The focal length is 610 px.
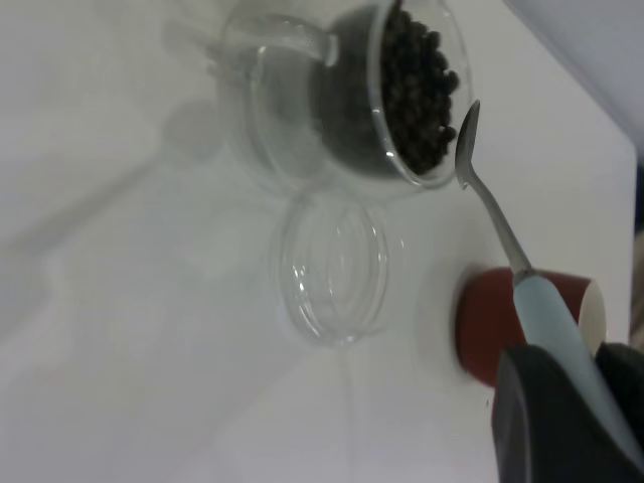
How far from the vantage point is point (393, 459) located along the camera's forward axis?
39.4 cm

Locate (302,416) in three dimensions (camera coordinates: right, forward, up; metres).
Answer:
(-0.014, 0.324, -0.088)

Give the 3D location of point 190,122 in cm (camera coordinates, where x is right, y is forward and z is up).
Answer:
(-5.9, 26.5, 5.4)

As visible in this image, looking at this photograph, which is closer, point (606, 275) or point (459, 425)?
point (459, 425)

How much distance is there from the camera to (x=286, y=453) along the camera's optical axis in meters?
0.314

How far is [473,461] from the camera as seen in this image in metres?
0.488

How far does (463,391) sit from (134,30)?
350mm

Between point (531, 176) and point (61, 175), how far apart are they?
0.471m

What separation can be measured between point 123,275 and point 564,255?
0.549m

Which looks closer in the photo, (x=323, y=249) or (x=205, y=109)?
(x=205, y=109)

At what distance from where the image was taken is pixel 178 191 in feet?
0.852

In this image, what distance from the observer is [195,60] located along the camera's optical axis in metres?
0.267

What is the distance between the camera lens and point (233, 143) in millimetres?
284

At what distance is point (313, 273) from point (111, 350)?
0.401ft

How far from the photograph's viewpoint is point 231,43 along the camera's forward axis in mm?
283

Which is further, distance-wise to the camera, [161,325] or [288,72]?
[288,72]

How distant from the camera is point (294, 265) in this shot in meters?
0.317

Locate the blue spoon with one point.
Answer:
(503, 236)
